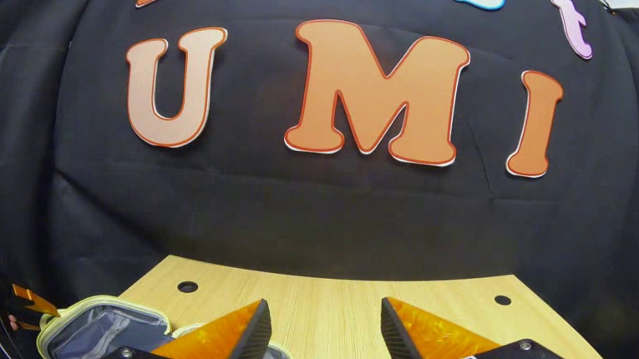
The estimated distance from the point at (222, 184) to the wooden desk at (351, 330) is 0.457 metres.
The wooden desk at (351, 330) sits 0.482 metres from the camera.
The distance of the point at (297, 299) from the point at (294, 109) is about 0.480 metres.
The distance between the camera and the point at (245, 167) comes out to 0.560 metres.
